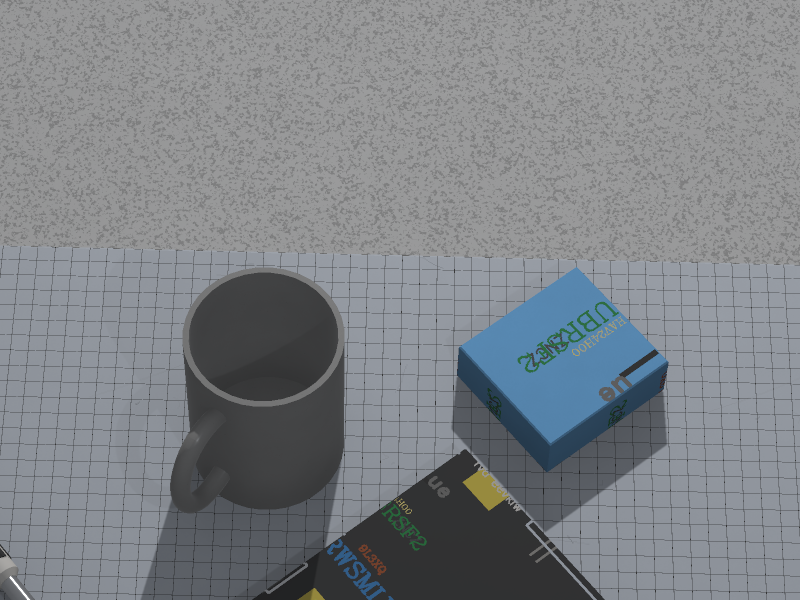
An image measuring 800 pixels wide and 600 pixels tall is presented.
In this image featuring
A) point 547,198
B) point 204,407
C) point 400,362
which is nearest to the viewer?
point 204,407

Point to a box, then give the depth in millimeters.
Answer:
(561, 369), 1493 millimeters

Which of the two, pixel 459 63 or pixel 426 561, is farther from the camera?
pixel 459 63

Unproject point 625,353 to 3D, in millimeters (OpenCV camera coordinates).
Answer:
(114, 27, 1499)

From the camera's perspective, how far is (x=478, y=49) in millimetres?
2701

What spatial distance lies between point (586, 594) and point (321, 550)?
13.0 cm

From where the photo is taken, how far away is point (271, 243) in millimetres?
2588

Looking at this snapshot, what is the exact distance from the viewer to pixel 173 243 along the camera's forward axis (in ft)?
8.48

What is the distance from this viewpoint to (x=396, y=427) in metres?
1.51

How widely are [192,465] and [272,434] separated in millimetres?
42

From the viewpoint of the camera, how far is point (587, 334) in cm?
150.4

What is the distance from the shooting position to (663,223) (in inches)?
102.62

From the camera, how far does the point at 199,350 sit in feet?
4.77

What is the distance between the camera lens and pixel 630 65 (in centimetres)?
269.5

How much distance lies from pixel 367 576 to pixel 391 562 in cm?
1.4

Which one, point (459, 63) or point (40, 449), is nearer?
point (40, 449)

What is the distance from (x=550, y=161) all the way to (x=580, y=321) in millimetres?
1139

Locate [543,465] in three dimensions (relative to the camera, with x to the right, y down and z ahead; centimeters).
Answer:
(7.2, 8.3, 149.3)
